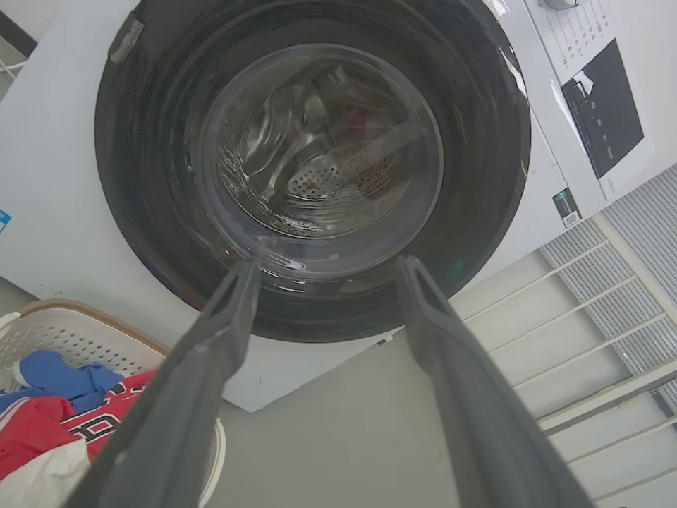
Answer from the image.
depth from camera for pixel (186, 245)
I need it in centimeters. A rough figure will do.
45 centimeters

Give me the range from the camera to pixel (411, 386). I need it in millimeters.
1554 millimeters

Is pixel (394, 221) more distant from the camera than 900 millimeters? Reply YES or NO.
NO

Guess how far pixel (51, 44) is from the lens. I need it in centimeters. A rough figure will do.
33 centimeters

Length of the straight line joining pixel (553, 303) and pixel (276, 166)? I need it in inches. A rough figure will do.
69 inches

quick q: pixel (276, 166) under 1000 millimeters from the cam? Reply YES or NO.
YES

